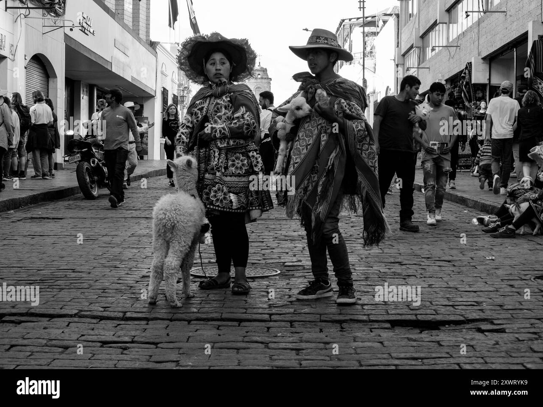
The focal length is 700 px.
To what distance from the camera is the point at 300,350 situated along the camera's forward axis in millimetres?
3922

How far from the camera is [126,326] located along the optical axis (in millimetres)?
4411

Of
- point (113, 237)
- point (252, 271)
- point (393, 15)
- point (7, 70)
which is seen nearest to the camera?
point (252, 271)

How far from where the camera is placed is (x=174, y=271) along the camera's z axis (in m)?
4.89

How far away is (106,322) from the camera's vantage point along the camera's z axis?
14.8 feet

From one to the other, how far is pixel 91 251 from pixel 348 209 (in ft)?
10.6

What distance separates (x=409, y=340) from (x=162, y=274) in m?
1.84

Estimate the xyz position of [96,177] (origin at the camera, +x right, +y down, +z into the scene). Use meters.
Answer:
(-3.38, -0.50, 13.49)

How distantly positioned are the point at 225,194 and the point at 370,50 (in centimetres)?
6742

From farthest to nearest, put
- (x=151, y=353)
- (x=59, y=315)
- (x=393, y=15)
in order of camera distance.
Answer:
(x=393, y=15)
(x=59, y=315)
(x=151, y=353)

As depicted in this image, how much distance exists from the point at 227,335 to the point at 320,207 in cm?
128

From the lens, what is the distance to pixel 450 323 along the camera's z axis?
450 cm

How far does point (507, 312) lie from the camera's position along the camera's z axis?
476cm

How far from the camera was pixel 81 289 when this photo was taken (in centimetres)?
547

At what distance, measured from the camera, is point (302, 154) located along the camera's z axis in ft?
16.8

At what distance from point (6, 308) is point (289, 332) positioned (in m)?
2.00

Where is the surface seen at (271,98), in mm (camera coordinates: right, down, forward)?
(8, -2045, 13500)

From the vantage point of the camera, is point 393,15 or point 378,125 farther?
point 393,15

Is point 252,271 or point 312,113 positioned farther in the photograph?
point 252,271

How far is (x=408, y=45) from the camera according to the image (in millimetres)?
41555

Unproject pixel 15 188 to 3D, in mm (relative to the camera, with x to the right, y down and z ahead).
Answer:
(-4964, -293, 13473)

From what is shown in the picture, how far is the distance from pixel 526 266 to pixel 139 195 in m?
9.41

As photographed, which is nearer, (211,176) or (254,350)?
(254,350)
